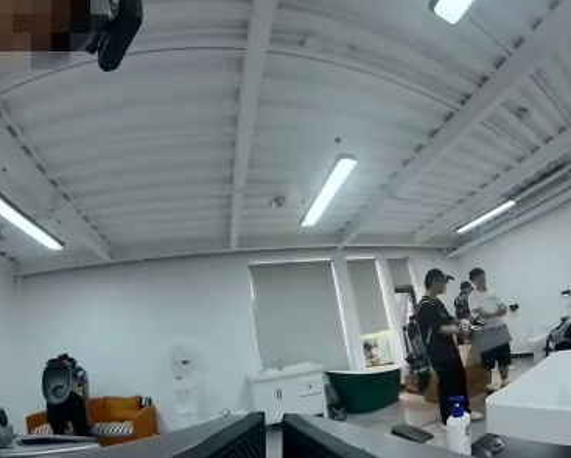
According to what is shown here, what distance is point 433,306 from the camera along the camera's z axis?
1.985 m

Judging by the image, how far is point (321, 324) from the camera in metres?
3.604

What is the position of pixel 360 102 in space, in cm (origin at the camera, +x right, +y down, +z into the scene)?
(62.2, -109.8, 197.0)

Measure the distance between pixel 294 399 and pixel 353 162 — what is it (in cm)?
285.2

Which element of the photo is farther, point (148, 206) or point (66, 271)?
point (66, 271)

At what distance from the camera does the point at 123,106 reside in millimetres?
1567

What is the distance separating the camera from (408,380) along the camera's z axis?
3006 millimetres

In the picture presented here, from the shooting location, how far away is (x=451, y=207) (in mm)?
3741

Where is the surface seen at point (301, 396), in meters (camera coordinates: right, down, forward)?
(0.230, 2.156, 2.544)

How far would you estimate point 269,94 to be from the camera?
181.2cm

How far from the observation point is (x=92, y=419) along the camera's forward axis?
73.89 inches

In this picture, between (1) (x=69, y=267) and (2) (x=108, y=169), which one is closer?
(2) (x=108, y=169)

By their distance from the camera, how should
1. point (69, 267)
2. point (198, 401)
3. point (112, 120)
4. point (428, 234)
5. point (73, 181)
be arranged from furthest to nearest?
point (428, 234), point (69, 267), point (198, 401), point (73, 181), point (112, 120)

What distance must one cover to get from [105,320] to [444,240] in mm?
6641

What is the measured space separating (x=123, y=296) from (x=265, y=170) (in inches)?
108.89

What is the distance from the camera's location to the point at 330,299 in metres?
3.860

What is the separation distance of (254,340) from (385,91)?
335.9 cm

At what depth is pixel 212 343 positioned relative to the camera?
3.016 m

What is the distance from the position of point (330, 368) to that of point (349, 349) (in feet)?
1.518

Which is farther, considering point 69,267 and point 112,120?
point 69,267

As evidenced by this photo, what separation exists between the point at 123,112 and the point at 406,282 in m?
5.220

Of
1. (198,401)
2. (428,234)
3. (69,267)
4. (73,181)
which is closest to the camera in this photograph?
(73,181)

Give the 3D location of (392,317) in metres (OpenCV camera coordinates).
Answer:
(2.073, 1.572, 4.030)
